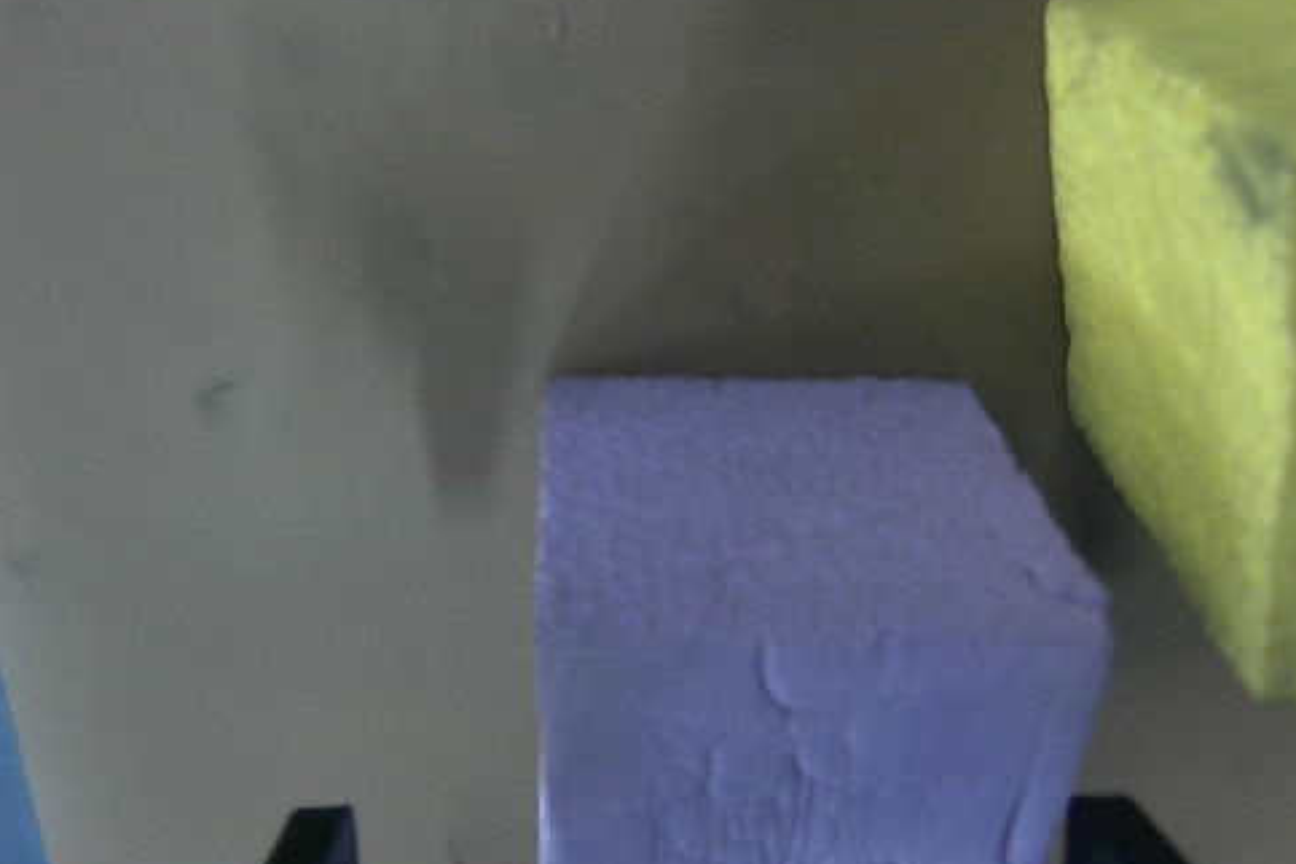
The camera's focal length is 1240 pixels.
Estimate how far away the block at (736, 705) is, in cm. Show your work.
Real span ≈ 5.4 cm
Opposite edges: (540, 705), (1093, 705)
Span in the image = 1093 − 540 = 553 px
Depth = focal length × real span ÷ span in the image = 1240 × 5.4 ÷ 553 = 12.1 cm
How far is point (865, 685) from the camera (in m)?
0.121
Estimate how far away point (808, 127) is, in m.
0.154
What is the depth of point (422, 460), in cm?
17.6
